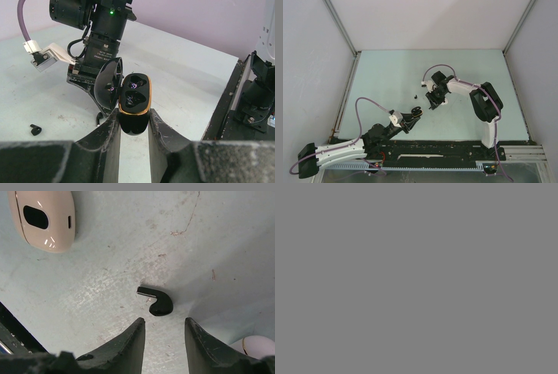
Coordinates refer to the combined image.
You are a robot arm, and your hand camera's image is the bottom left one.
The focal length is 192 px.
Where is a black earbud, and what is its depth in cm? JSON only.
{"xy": [156, 302], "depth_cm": 14.5}
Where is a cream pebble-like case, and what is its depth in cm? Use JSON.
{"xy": [43, 218], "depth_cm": 12.3}
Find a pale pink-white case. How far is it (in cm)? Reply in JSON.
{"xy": [259, 347], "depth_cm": 12.1}
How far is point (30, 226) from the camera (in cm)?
12.9
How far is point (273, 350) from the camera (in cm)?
12.0
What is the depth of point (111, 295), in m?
0.166
